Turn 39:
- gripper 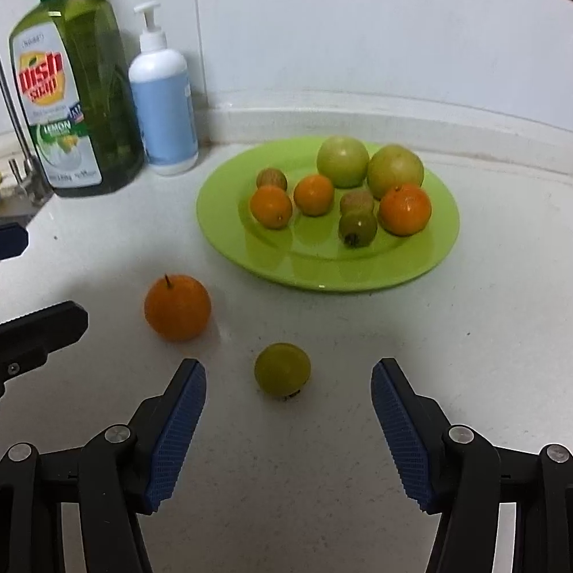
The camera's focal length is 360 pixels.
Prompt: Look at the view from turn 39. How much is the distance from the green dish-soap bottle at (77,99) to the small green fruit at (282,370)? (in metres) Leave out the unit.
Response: 0.301

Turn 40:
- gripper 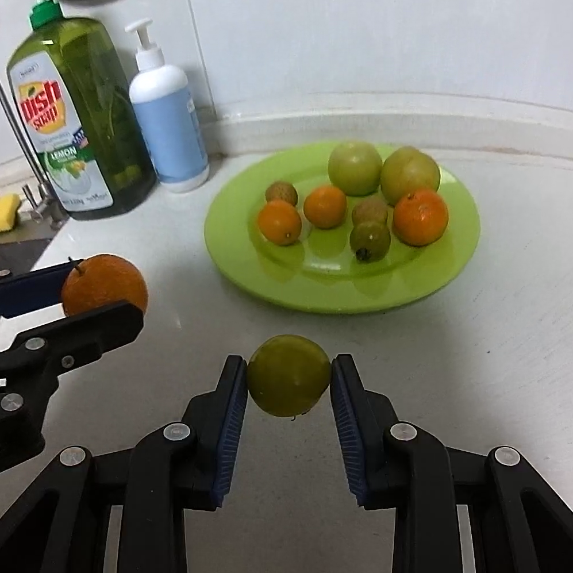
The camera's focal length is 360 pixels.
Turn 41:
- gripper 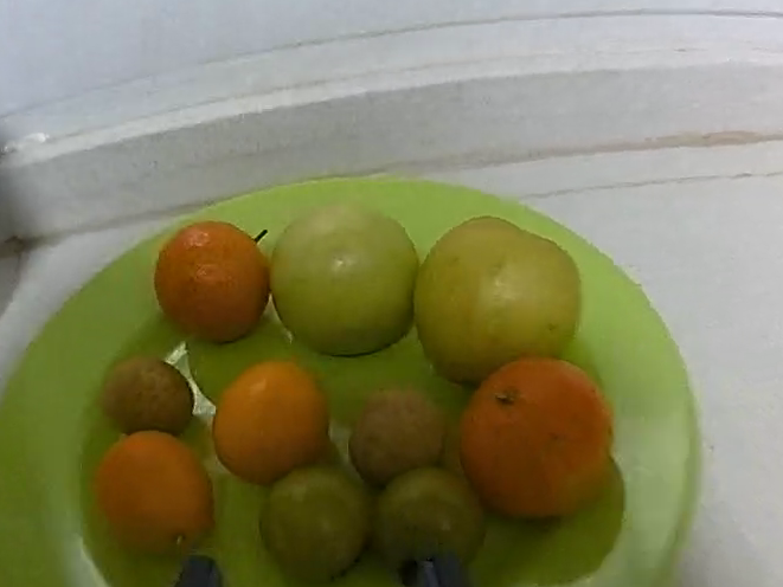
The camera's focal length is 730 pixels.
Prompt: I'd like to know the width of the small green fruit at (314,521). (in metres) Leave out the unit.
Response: 0.029

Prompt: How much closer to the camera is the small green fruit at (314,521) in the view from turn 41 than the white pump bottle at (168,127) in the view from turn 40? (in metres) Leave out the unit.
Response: 0.130

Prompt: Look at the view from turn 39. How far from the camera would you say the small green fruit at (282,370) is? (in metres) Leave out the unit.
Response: 0.175

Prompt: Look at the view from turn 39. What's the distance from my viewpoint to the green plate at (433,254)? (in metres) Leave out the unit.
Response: 0.240

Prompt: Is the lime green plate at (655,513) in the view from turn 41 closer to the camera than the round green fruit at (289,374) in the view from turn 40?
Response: no

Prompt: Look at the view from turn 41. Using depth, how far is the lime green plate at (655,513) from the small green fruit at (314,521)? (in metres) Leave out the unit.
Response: 0.088

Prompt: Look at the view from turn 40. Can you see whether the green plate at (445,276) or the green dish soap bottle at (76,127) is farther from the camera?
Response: green dish soap bottle

